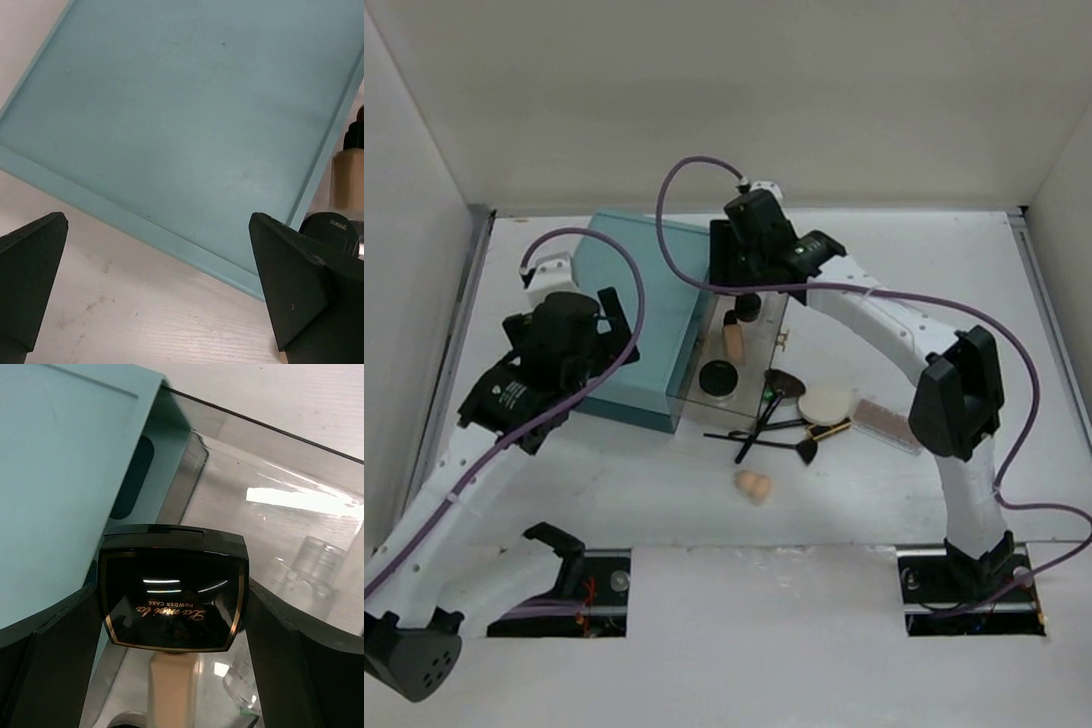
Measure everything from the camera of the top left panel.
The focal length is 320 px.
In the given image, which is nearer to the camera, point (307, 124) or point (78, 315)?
point (307, 124)

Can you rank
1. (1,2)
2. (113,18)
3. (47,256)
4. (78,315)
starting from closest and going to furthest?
(47,256) → (113,18) → (78,315) → (1,2)

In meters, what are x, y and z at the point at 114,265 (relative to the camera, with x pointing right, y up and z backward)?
(-0.080, -0.099, -0.368)

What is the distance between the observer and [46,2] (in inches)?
15.41

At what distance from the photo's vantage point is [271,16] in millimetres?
258

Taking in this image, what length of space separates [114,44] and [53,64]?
4.7 centimetres

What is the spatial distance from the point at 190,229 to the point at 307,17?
200 millimetres

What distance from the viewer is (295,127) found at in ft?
0.82

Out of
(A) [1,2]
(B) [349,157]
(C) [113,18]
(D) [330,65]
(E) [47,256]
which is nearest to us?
(E) [47,256]

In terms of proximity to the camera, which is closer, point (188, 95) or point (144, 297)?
point (188, 95)

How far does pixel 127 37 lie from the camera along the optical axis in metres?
0.24

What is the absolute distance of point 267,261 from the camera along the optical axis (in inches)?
4.97

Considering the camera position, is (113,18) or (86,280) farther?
(86,280)

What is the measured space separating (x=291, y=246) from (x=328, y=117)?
0.619 feet

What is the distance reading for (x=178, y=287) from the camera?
37.6 centimetres

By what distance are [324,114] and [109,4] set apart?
189 millimetres

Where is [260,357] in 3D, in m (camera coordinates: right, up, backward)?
(0.097, -0.215, -0.383)

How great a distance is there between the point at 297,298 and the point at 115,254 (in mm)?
300

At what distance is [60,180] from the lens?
21.5 cm

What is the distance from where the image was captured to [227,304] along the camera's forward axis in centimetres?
38.3

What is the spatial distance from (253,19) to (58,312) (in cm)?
35.8

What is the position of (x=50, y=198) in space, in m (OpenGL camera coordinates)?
(-0.155, -0.019, -0.365)

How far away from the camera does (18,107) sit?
21.8 cm
